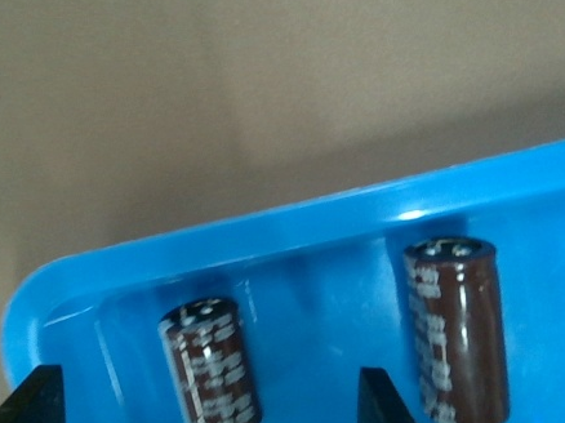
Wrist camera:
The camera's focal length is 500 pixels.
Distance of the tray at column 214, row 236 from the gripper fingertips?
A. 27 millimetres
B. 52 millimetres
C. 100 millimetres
B. 52 millimetres
